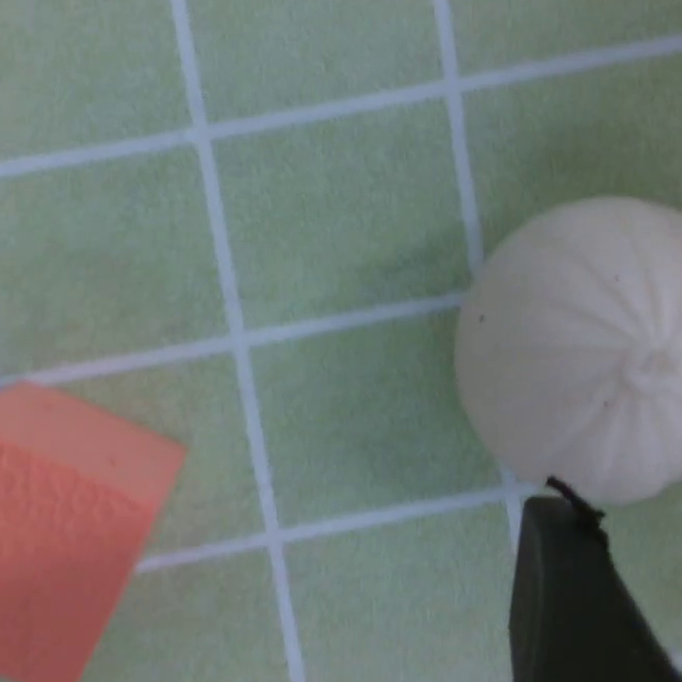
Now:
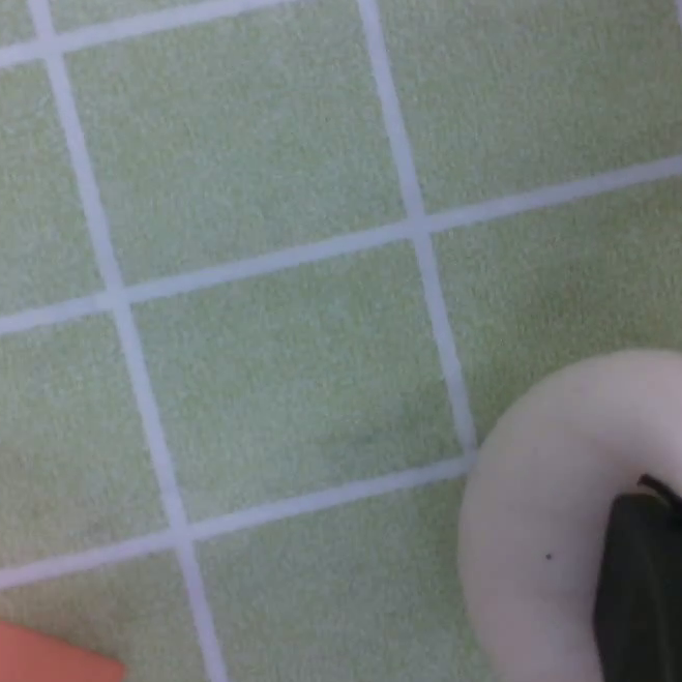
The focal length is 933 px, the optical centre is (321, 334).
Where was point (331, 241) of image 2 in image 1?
[379, 96]
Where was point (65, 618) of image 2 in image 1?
[144, 399]
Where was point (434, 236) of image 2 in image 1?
[464, 95]
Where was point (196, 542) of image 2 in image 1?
[250, 348]
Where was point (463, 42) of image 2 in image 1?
out of view
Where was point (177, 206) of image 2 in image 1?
[254, 59]
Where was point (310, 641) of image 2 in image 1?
[343, 430]
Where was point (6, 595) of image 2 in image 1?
[98, 377]
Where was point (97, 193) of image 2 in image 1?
[189, 44]
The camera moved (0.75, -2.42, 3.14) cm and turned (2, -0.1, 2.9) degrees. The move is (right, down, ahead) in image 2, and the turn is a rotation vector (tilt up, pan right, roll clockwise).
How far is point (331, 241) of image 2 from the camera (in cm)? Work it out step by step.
Same point in image 1: (379, 96)
Lens distortion: small
Corrected for the turn = (379, 96) rotated by (-2, 0.1, -2.9) degrees = (369, 128)
Disparity in y = 128 - 241 = -113 px
Pixels from centre = 128 - 334 = -206 px
Depth = (focal length * move down - pixels from centre * move ahead) / disparity = (933 * (-2.42) - (-206) * 3.14) / (-113) = (-2257.86 - (-646.84)) / (-113) = -1611.02 / (-113) = 14.3 cm
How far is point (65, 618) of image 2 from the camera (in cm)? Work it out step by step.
Same point in image 1: (144, 399)
Lens distortion: small
Corrected for the turn = (144, 399) rotated by (-2, 0.1, -2.9) degrees = (149, 441)
Disparity in y = 441 - 618 = -177 px
Pixels from centre = 441 - 334 = 107 px
Depth = (focal length * move down - pixels from centre * move ahead) / disparity = (933 * (-2.42) - 107 * 3.14) / (-177) = (-2257.86 - 335.98) / (-177) = -2593.84 / (-177) = 14.7 cm
